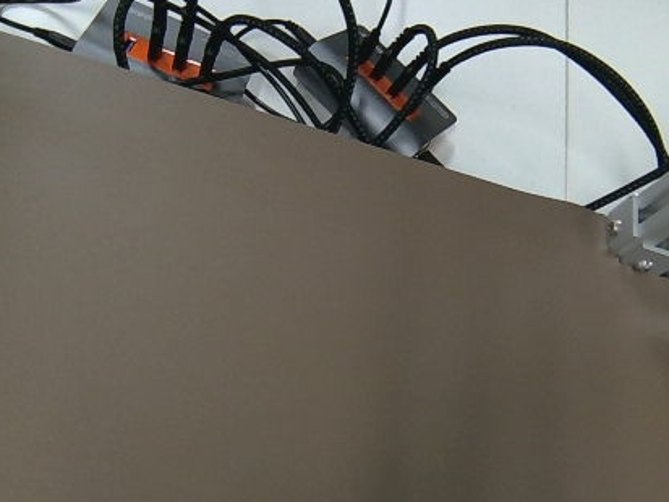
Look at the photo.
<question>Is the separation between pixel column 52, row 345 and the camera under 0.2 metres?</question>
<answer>no</answer>
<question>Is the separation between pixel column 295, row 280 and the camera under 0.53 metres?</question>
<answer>yes</answer>
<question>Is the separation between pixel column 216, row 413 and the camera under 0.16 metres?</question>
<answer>no</answer>
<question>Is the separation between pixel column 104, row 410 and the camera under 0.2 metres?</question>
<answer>no</answer>
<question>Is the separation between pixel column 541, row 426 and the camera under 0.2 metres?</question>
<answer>no</answer>
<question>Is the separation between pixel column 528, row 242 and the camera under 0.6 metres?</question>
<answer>yes</answer>
